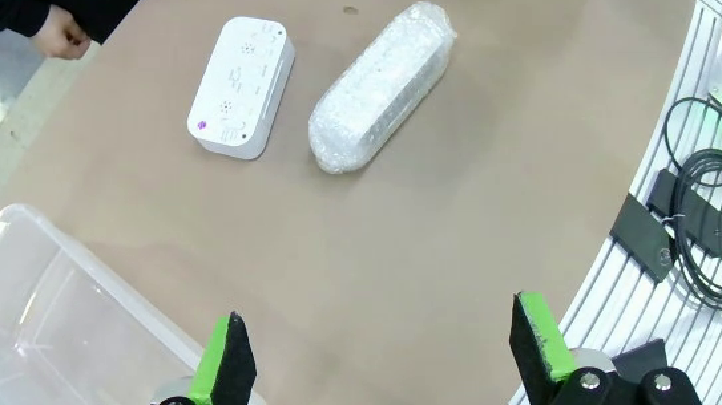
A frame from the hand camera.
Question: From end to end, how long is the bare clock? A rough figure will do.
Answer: 0.14 metres

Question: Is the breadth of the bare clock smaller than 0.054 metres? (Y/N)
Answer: N

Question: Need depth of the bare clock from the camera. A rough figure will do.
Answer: 0.44 metres

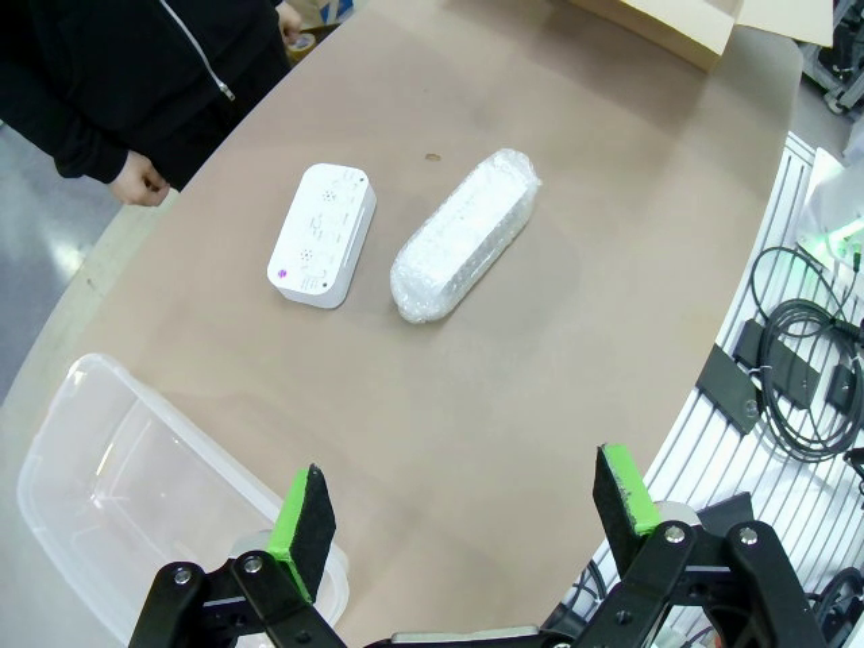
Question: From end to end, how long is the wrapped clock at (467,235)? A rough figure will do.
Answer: 0.18 metres

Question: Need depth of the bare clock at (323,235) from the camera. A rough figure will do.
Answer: 0.45 metres

